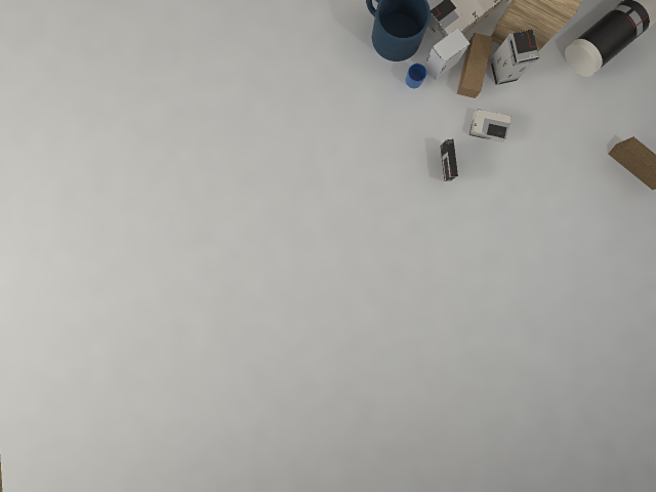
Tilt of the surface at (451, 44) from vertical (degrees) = 90
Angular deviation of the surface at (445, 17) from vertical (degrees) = 90
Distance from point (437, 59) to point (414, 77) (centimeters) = 6.1
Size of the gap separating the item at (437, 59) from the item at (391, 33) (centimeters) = 2.6
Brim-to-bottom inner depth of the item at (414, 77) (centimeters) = 2.7
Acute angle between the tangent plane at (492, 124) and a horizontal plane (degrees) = 0
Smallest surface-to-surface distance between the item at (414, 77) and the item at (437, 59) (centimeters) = 1.2
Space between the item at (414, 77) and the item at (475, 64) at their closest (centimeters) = 6.1
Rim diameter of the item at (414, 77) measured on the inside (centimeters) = 2.8
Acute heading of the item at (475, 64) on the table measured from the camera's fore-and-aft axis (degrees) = 15
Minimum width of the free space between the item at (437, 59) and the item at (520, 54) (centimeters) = 5.6
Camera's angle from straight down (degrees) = 2
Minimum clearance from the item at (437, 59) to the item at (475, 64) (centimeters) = 1.1
